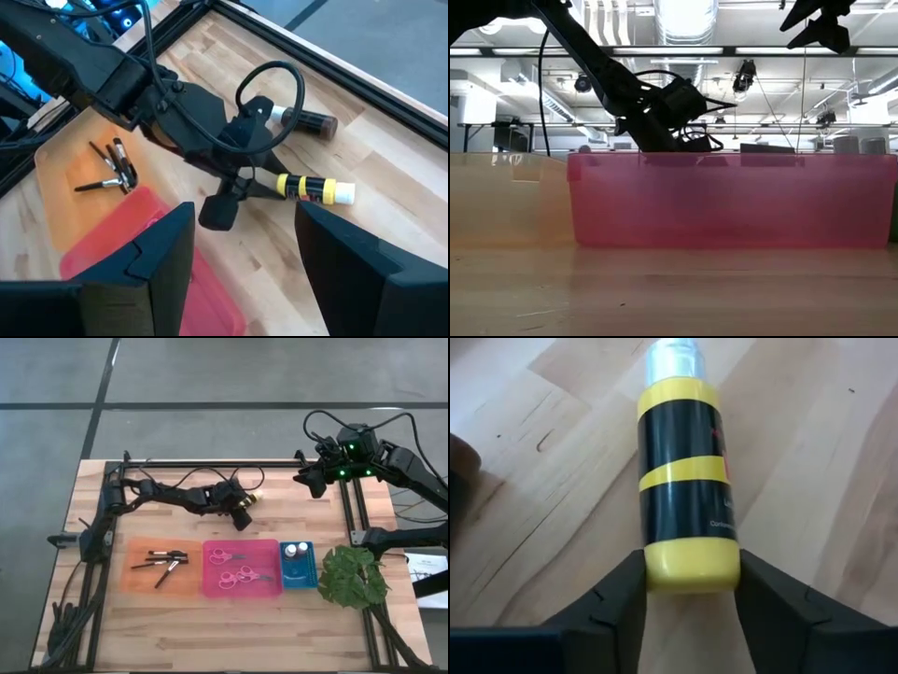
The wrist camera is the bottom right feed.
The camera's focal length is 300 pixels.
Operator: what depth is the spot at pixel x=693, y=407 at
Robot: ~0.11 m.
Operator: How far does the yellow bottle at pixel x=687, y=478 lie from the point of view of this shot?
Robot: ~0.10 m.
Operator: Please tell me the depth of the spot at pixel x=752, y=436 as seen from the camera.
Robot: ~0.14 m.
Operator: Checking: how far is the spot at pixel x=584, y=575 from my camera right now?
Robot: ~0.11 m.
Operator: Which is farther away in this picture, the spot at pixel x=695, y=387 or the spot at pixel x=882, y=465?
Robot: The spot at pixel x=882, y=465.
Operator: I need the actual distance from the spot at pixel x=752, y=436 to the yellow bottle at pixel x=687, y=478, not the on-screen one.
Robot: ~0.06 m.
